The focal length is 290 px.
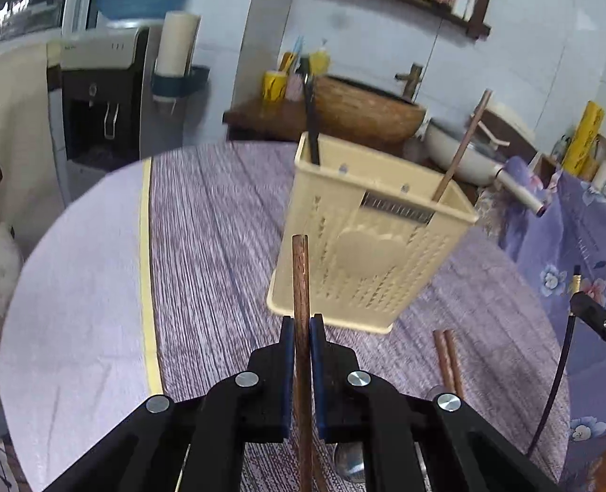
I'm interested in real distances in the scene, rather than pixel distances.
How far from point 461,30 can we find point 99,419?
1.42 m

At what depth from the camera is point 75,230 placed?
0.28 metres

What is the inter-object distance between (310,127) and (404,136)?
2.272 ft

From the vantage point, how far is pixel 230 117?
0.77m

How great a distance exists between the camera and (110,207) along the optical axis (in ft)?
1.06

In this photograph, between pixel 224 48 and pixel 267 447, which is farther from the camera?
pixel 224 48

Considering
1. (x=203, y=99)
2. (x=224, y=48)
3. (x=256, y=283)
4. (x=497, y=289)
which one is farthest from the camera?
(x=203, y=99)

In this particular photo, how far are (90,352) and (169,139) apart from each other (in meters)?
0.79

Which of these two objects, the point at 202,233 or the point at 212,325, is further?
the point at 202,233

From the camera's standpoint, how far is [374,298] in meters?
0.25

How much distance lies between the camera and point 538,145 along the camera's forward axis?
964mm

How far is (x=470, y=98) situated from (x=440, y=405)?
1.29 m

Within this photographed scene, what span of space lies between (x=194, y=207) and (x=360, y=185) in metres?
0.26

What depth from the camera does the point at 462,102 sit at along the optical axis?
972mm

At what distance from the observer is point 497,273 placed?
432mm

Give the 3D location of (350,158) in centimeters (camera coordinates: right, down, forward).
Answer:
(4.1, -7.5, 23.9)

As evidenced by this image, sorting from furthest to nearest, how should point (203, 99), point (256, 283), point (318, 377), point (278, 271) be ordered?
1. point (203, 99)
2. point (256, 283)
3. point (278, 271)
4. point (318, 377)

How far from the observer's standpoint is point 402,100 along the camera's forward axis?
906mm

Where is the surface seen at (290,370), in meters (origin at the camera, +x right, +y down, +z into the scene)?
(-0.004, 0.039, 0.085)

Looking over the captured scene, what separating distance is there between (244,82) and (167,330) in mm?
846

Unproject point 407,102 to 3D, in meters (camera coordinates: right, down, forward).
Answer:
(0.370, -0.508, 0.890)

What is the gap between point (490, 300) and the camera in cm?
36.9

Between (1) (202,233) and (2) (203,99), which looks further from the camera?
(2) (203,99)
